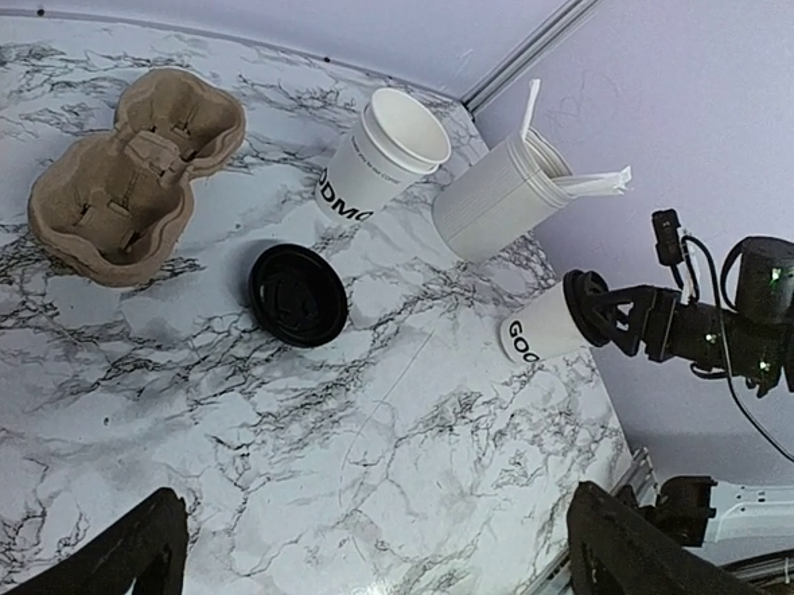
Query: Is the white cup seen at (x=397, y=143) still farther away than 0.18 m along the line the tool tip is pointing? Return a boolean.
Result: true
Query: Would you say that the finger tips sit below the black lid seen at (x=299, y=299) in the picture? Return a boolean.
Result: true
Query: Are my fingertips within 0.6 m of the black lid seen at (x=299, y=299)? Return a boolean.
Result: true
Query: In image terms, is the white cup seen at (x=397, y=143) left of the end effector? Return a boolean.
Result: false
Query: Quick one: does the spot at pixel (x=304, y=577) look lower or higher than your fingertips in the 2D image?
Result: lower
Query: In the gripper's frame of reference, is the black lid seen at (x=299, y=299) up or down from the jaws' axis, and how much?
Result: down: 0.089 m
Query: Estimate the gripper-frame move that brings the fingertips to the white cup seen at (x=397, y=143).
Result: right: 0.019 m, then up: 0.039 m, then forward: 0.311 m
